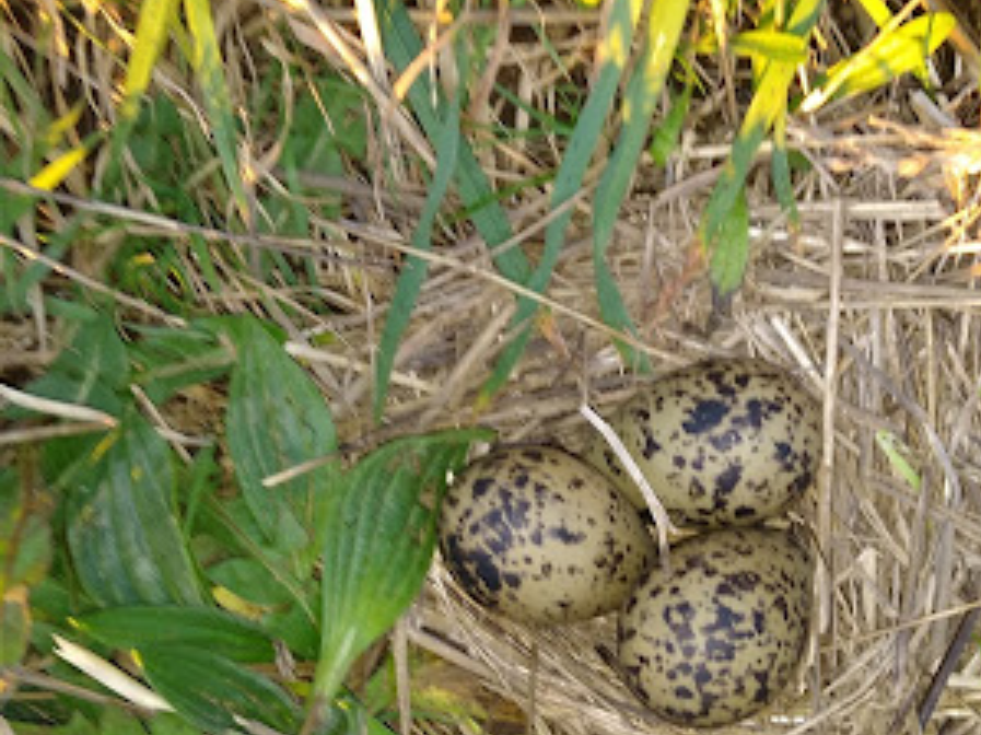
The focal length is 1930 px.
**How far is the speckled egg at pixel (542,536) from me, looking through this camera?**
39.7 centimeters

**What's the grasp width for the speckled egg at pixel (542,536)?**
3.6 centimeters

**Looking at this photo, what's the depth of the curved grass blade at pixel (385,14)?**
39.0 centimeters

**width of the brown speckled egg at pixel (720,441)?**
3.4 centimeters

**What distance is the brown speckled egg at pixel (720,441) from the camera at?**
40.0 centimeters

